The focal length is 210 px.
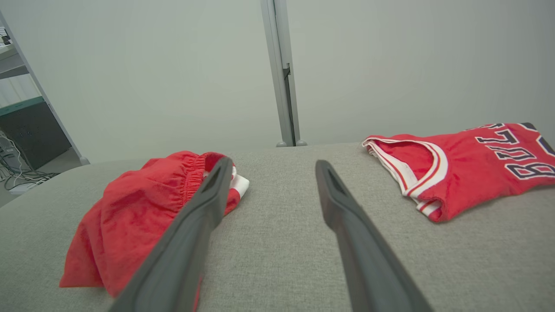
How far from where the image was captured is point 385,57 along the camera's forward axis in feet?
1.905

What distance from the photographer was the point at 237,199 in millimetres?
284

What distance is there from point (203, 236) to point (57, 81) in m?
1.165

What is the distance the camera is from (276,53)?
633 millimetres

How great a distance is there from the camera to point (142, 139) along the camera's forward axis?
0.873m

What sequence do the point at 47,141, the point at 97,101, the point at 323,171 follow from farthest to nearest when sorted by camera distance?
1. the point at 47,141
2. the point at 97,101
3. the point at 323,171

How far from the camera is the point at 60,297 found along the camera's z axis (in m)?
0.210

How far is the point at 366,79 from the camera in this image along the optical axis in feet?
2.023

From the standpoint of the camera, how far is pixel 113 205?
0.191 m

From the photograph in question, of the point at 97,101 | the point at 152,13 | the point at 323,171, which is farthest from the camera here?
the point at 97,101

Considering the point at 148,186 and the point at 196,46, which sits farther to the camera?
the point at 196,46

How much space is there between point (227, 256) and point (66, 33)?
3.254 ft

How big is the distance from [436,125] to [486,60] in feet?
0.674

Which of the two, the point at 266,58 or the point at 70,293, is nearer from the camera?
the point at 70,293

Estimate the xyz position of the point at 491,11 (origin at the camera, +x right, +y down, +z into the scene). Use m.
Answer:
(0.537, -0.352, 0.486)

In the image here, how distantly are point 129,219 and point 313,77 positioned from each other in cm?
59.1

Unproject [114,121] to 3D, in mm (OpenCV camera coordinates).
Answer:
(-664, -128, 853)

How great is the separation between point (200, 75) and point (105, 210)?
60.7 cm

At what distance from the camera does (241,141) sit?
0.795 metres

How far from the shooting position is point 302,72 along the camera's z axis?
64.0 centimetres

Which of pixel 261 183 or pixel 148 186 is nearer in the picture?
pixel 148 186

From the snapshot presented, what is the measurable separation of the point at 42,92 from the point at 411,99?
1.409 meters

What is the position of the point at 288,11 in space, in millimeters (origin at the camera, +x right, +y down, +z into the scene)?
(35, -386, 570)
